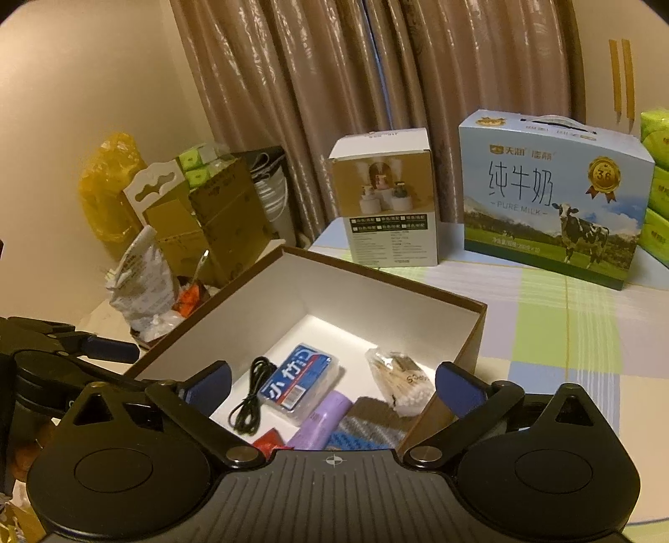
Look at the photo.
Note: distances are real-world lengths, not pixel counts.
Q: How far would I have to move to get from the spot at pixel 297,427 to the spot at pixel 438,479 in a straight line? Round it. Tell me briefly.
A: roughly 28 cm
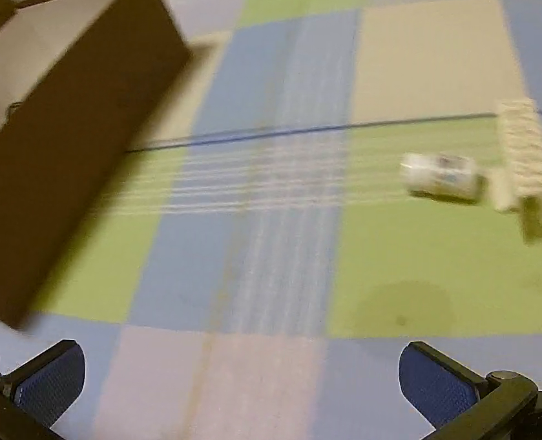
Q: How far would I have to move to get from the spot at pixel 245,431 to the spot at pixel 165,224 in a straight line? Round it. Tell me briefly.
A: roughly 18 cm
